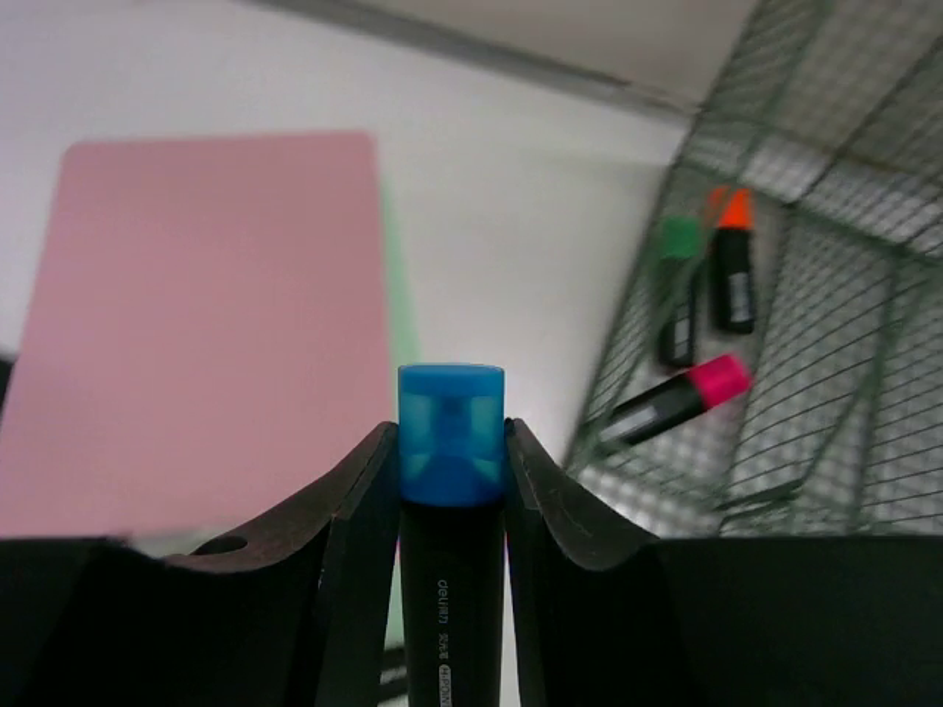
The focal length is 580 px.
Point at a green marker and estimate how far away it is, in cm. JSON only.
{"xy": [678, 295], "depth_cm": 36.8}
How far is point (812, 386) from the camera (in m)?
0.374
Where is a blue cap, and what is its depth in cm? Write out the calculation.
Location: (451, 420)
Edges: (400, 435), (503, 435)
Size in the image = 503 - 400 = 103 px
Actual size ≈ 2.3 cm
Depth = focal length × actual size / size in the image = 580 × 2.3 / 103 = 13.0 cm
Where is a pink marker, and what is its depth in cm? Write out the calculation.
Location: (678, 399)
Edges: (598, 440), (744, 367)
Size in the image = √((744 - 598)² + (440 - 367)²) = 163 px
Actual size ≈ 10.1 cm
Depth = focal length × actual size / size in the image = 580 × 10.1 / 163 = 35.9 cm
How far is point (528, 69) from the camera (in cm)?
46.5
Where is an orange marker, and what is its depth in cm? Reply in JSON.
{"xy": [733, 258], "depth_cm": 38.0}
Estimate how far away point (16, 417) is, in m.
0.329
